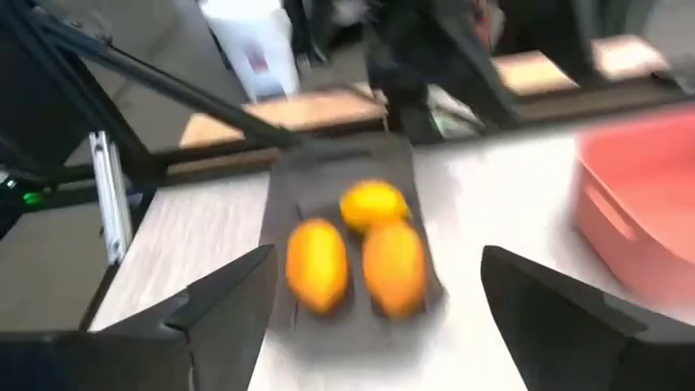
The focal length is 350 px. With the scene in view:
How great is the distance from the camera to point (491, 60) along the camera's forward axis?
15.5 centimetres

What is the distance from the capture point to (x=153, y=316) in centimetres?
6.2

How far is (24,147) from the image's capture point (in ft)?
1.674

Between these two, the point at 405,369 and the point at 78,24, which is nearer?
the point at 405,369

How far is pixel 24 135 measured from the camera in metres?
0.504

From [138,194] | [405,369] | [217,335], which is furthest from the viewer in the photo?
[138,194]

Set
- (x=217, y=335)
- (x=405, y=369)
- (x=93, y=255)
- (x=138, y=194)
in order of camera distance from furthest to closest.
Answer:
1. (x=138, y=194)
2. (x=93, y=255)
3. (x=405, y=369)
4. (x=217, y=335)

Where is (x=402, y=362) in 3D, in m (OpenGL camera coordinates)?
(0.042, -0.130, -0.280)

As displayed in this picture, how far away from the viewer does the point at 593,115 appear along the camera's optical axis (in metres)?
0.439

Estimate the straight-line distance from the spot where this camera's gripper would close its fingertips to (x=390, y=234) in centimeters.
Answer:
18.6

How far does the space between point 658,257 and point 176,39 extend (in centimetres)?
331.6

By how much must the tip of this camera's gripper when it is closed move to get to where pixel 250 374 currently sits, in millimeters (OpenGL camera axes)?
(-35, -25, 23)

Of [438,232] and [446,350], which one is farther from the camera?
[438,232]

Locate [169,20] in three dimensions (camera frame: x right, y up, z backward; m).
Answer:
(-1.539, 1.533, -3.007)

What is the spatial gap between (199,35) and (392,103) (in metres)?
2.928

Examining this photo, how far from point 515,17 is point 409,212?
0.631 ft

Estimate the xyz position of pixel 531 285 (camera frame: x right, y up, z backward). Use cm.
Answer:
(4.2, -2.0, -8.2)

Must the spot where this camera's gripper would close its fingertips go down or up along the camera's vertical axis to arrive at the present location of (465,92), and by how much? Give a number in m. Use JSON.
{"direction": "up", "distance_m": 0.069}

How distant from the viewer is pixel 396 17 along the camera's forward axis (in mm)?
163

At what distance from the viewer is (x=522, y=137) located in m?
0.440

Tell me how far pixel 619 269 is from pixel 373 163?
236mm

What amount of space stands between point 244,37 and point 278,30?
19.7 centimetres

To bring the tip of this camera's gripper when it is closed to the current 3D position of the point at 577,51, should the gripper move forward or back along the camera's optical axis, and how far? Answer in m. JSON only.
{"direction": "forward", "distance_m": 0.076}

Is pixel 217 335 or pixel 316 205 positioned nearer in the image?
pixel 217 335

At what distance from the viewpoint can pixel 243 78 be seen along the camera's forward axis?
2.275 m

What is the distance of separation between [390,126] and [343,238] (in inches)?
6.55

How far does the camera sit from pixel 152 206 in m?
0.462
